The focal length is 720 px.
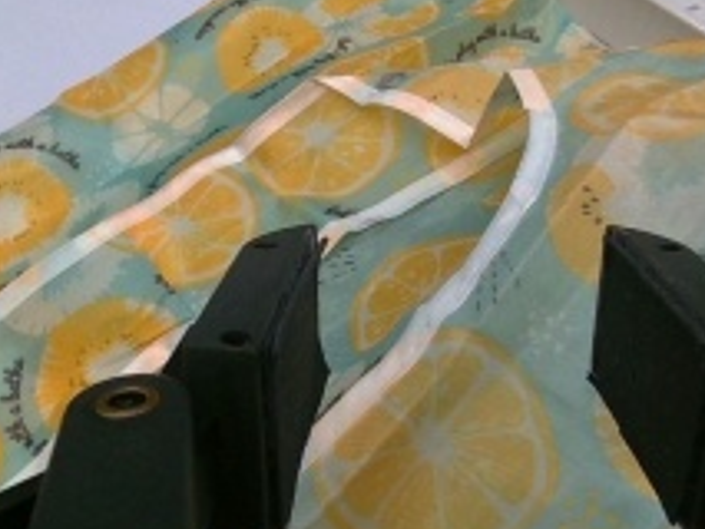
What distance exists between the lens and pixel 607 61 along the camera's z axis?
199 millimetres

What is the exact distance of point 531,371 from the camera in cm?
14.9

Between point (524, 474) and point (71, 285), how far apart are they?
15.2 cm

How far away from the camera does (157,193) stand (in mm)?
244

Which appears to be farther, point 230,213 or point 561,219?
point 230,213

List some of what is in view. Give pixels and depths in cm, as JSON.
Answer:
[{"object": "cloth", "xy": [47, 219], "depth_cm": 27.1}]

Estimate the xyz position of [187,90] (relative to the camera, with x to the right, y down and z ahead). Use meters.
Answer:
(-0.066, -0.071, 0.301)

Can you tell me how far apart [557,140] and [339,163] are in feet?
0.28

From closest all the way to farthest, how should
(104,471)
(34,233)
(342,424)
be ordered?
(104,471)
(342,424)
(34,233)

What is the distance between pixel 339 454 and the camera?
0.14 m

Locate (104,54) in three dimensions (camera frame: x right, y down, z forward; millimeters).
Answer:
(-112, -95, 339)

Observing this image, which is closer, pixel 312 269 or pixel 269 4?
pixel 312 269

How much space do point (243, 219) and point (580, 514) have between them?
0.14 meters

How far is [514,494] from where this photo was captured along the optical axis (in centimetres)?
14.0

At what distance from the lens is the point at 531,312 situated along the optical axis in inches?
5.98

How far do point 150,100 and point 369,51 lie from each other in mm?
91

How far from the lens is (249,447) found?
0.270 ft

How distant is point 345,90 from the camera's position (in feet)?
0.80
